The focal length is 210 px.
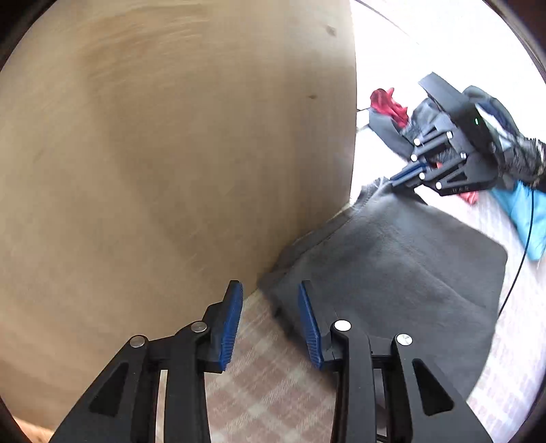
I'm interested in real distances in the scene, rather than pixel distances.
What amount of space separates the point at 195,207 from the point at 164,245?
27 millimetres

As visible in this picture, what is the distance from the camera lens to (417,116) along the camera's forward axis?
30.3 cm

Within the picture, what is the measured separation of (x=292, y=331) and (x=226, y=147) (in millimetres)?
152

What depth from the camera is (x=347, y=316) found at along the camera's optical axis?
14.6 centimetres

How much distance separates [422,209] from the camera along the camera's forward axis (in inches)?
8.01

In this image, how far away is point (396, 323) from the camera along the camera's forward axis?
13.4cm

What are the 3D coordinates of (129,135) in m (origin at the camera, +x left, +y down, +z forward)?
(0.056, -0.038, 0.063)

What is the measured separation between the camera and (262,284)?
0.191m

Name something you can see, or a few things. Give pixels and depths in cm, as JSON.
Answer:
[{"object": "grey garment", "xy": [392, 273], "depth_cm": 15.9}, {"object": "checked cloth", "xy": [273, 392], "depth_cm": 13.4}]

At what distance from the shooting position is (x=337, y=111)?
0.479 feet

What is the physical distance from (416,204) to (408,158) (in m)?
0.163

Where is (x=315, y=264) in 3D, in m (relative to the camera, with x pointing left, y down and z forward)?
(-0.039, 0.030, 0.177)

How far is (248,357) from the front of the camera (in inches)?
6.06

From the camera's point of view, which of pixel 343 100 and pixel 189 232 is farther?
pixel 343 100

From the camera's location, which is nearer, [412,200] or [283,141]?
[283,141]

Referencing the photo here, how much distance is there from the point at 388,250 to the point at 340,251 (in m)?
0.048

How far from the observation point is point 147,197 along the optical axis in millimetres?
83

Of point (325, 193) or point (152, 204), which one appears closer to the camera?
point (152, 204)
